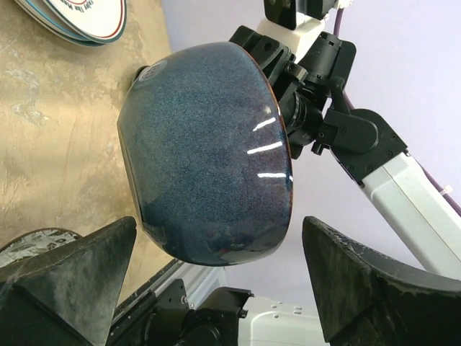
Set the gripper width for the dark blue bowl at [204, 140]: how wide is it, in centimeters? Around 7.7 cm across.
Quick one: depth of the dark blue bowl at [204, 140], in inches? 4.7 in.
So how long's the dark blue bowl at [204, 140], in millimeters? It's 115 mm long.
